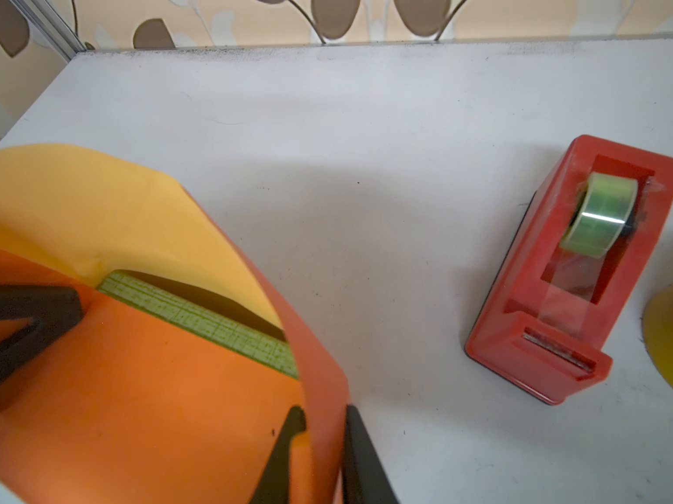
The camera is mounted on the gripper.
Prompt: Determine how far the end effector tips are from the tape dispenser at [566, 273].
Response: 17.0 centimeters

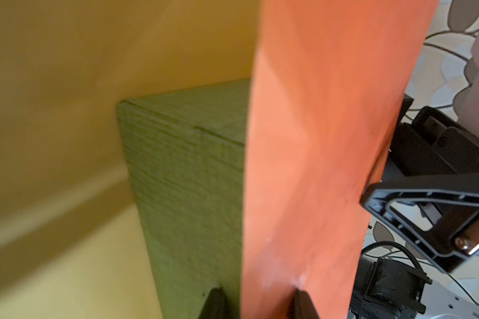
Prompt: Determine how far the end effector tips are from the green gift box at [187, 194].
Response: 5.0 centimeters

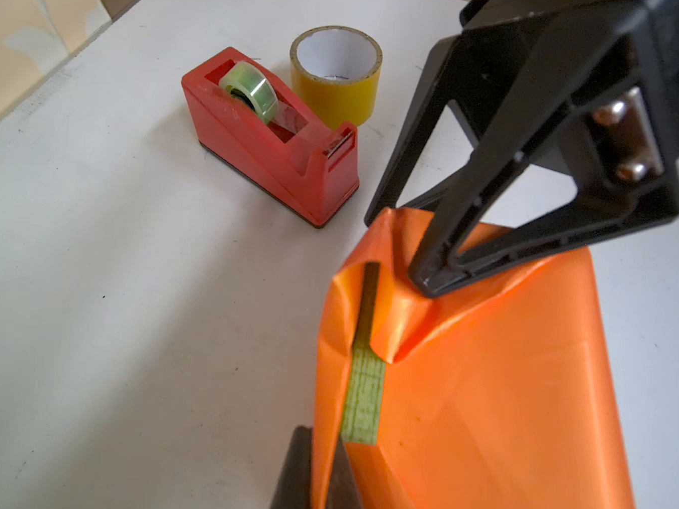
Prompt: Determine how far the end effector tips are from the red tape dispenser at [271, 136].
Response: 21.6 centimeters

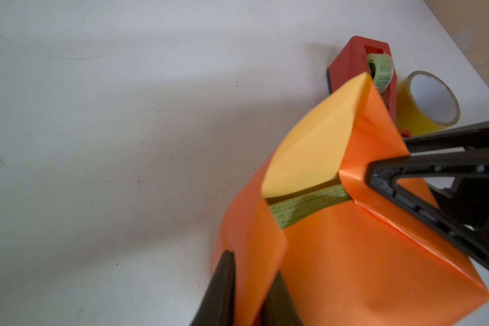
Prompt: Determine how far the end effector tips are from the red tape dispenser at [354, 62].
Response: 27.9 centimeters

